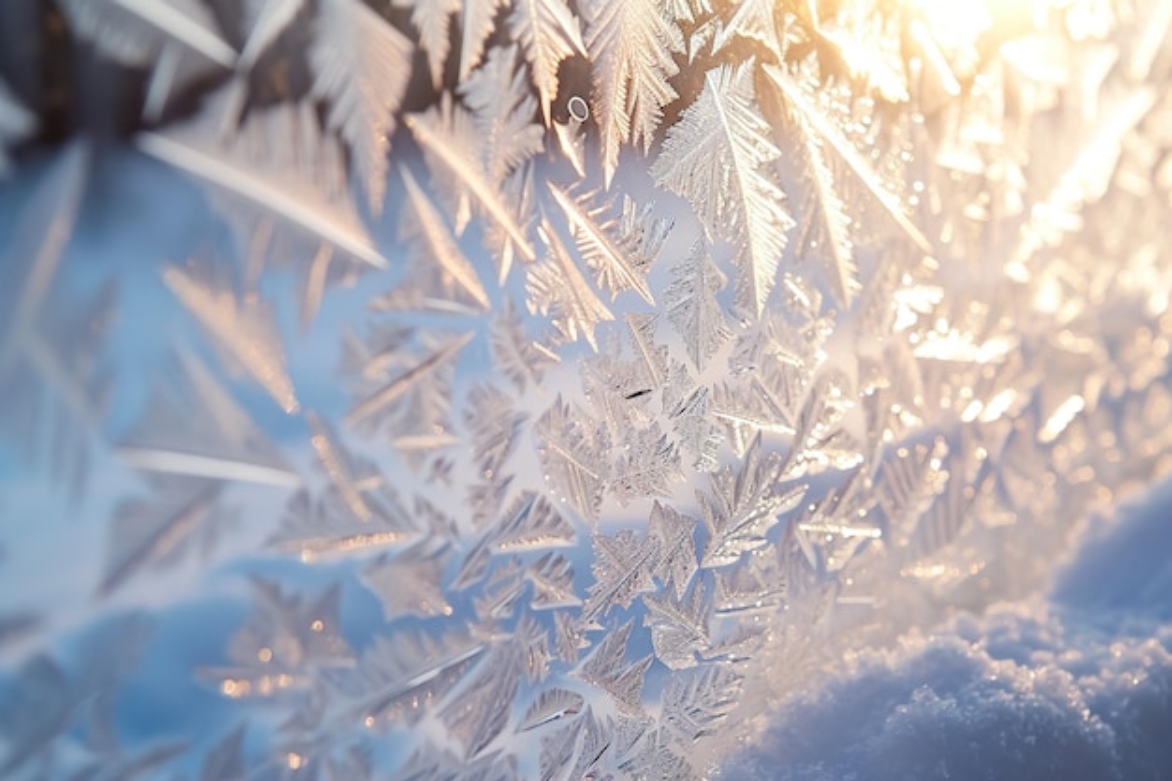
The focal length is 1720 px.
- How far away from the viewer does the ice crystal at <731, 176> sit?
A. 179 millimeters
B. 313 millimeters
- A. 179 millimeters
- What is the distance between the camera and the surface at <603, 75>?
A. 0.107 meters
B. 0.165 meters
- B. 0.165 meters
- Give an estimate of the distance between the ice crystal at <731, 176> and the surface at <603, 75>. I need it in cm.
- 2.1 centimeters
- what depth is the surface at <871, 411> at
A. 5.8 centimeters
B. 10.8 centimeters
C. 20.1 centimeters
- C. 20.1 centimeters
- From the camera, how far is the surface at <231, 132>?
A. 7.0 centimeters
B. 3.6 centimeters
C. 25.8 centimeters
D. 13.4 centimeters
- D. 13.4 centimeters
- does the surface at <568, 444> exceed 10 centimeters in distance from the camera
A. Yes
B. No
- A. Yes
